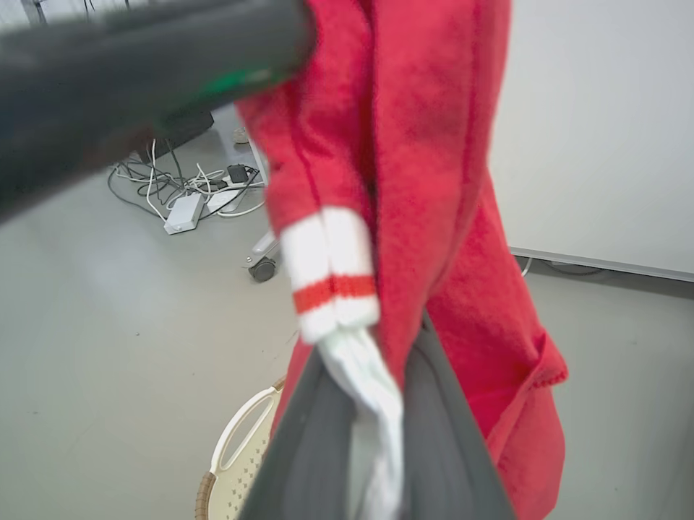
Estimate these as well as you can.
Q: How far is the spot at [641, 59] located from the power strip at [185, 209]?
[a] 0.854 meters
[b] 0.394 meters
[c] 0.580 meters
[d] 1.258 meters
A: [d]
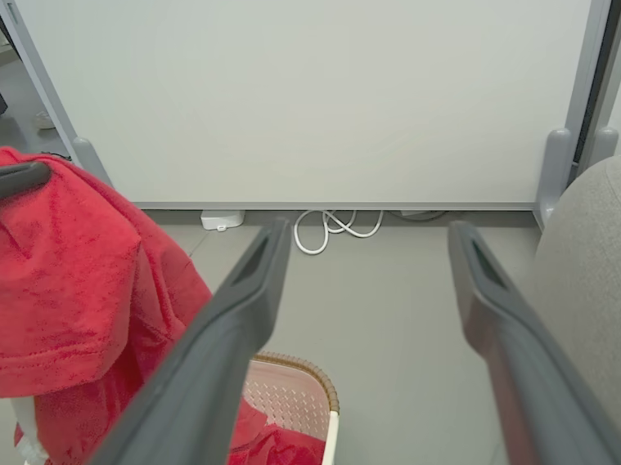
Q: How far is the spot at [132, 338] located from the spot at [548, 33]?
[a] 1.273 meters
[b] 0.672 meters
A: [b]
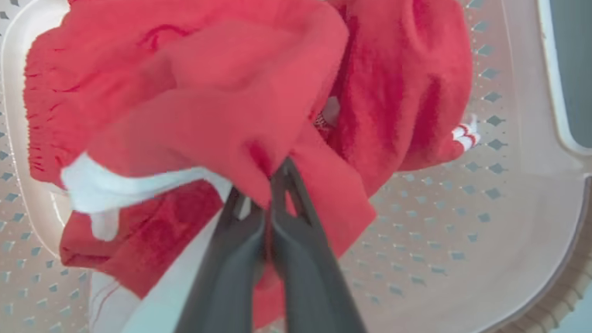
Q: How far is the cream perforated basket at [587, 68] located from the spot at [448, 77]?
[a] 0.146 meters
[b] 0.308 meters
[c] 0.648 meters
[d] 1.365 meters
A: [b]
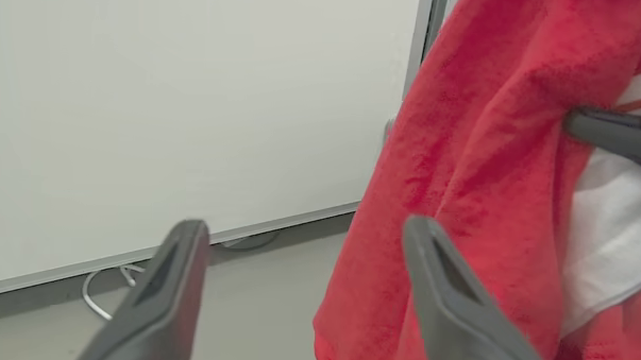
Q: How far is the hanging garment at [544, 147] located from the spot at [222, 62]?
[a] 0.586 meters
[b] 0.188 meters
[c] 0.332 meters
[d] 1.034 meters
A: [a]
